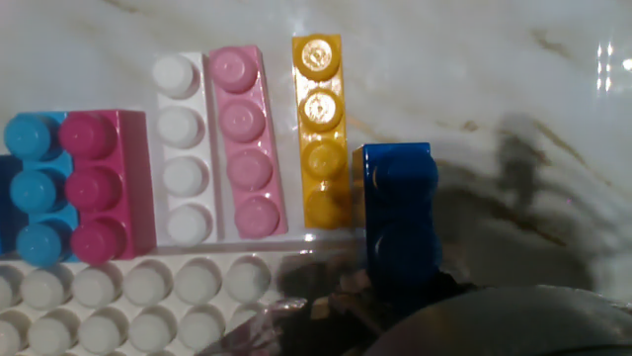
Give the depth of the spot at (470, 44) relative to the camera. (in cm) Format: JSON
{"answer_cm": 30.2}

Can you estimate how far the spot at (271, 16) is from the spot at (164, 113) (cm)? Format: JSON
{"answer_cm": 9.6}

how far away is the spot at (534, 223) from the camera in this shot
(in cm) Format: JSON
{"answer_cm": 31.5}

Out of the spot at (271, 16) and the spot at (44, 190), which is closer in? Format: JSON
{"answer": "spot at (44, 190)"}

how far between the spot at (188, 179) and the spot at (534, 223)
(in cm) Format: JSON
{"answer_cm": 23.7}

I'd like the distance from the camera to the spot at (164, 113). (in cm) Format: JSON
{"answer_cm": 27.3}

